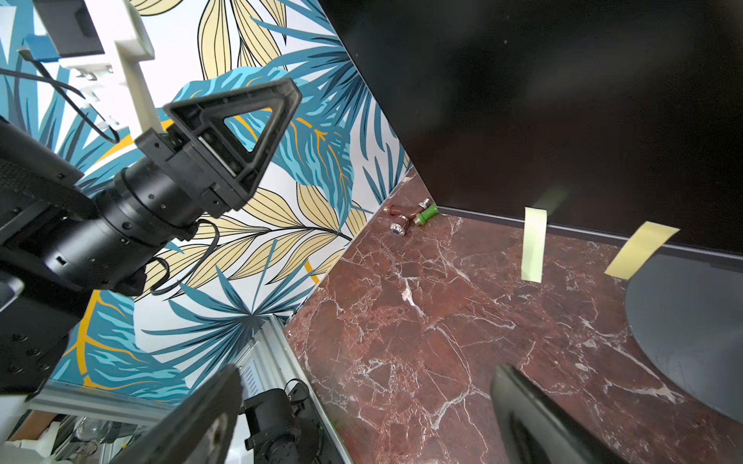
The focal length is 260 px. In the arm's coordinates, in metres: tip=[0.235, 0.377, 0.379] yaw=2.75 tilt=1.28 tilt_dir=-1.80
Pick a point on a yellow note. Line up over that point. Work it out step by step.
Yellow note: at (654, 234)
Going straight down, the gripper lands: below the picture
Error right in the picture ≈ 0.182 m
Error up in the picture ≈ 0.118 m
Picture right, in the arm's axes = (cos(yaw), sin(yaw)) = (cos(2.75), sin(2.75)) = (-0.924, 0.382)
Picture up, in the arm's axes = (-sin(yaw), cos(yaw)) = (-0.382, -0.924)
Move = error right · picture right + error up · picture up = 0.182 · (-0.924, 0.382) + 0.118 · (-0.382, -0.924) = (-0.213, -0.040) m
Target = tip + move = (0.235, 0.377) + (-0.213, -0.040) = (0.022, 0.337) m
Distance to move = √((-0.213)² + (-0.040)²) = 0.217 m
Already lined up (within 0.02 m)? 0.217 ≥ 0.02, so no
